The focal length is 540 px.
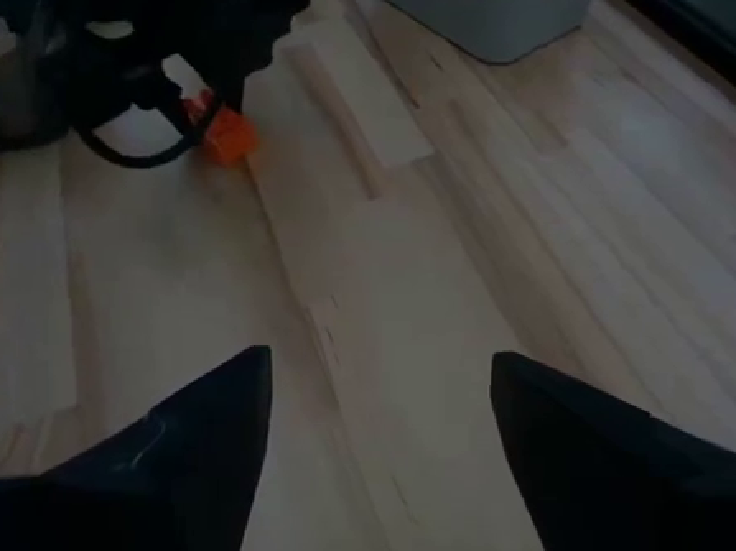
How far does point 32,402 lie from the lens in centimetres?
29.6

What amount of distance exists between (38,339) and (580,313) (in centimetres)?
33.1

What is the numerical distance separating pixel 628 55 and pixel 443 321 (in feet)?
1.04

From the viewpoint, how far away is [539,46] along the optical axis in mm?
471

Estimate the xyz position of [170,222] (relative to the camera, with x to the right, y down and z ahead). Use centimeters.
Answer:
(-14.0, -3.7, 37.0)

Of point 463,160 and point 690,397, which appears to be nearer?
point 690,397

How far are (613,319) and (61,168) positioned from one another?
0.41 metres

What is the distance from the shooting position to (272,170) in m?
0.40

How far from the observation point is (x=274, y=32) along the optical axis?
315 millimetres

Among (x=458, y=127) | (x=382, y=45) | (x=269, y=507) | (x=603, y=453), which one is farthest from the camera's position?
(x=382, y=45)

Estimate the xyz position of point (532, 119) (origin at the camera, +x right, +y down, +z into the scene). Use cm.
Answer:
(12.8, -12.2, 42.4)

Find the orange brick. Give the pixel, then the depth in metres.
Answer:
(228, 132), 0.395 metres

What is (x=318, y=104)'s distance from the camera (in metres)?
0.44

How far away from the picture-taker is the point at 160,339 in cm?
31.8

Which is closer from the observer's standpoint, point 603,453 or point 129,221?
point 603,453

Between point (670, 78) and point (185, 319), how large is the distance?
42.7 centimetres

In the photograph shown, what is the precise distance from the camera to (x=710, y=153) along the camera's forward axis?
0.40 meters

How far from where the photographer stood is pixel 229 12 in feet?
0.97
